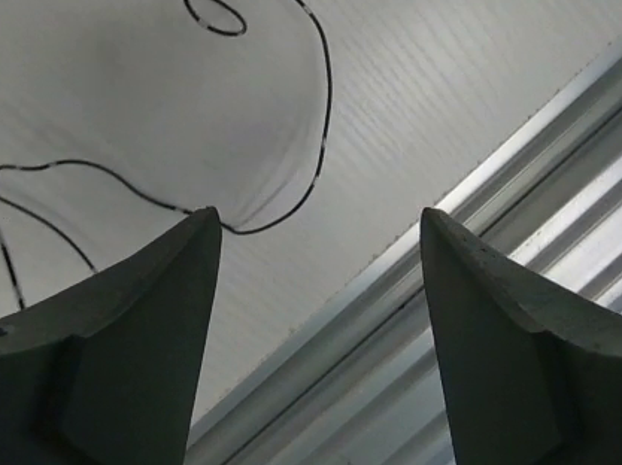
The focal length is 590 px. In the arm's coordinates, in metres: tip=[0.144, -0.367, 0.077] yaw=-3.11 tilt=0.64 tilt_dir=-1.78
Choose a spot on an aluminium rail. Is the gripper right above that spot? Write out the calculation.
Aluminium rail: at (589, 131)
Going straight down, the gripper lands at: (269, 160)
Offset right in the image ≈ 0.125 m
Offset up in the image ≈ 0.007 m
Image right, in the arm's axes = (cos(yaw), sin(yaw)) = (cos(-3.11), sin(-3.11)) = (-1.000, -0.032)
Image up, in the arm's axes = (-sin(yaw), cos(yaw)) = (0.032, -1.000)
Move = offset right × image right + offset up × image up = 0.125 × (-1.000, -0.032) + 0.007 × (0.032, -1.000) = (-0.125, -0.011) m
Goal = tip + move = (0.144, -0.367) + (-0.125, -0.011) = (0.019, -0.378) m
Distance to move = √((-0.125)² + (-0.011)²) = 0.125 m
Lined up (within 0.02 m)? 0.125 ≥ 0.02, so no
